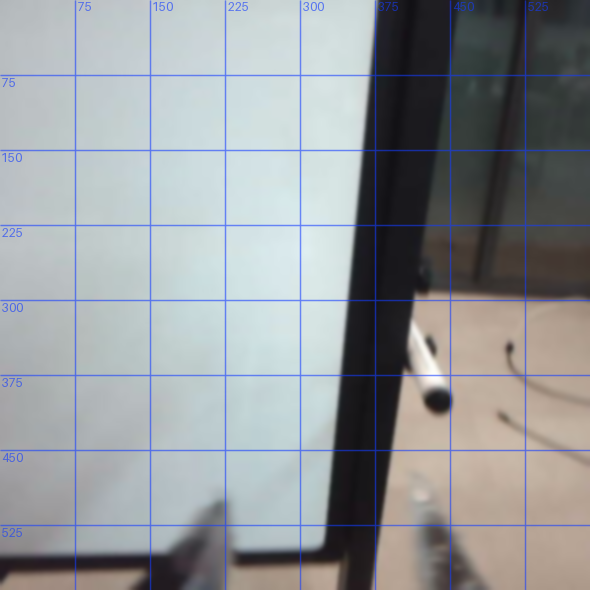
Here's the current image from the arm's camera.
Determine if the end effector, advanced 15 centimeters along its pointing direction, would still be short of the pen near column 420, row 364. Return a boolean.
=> True
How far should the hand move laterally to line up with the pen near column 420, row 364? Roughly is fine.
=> Right by 3 centimeters
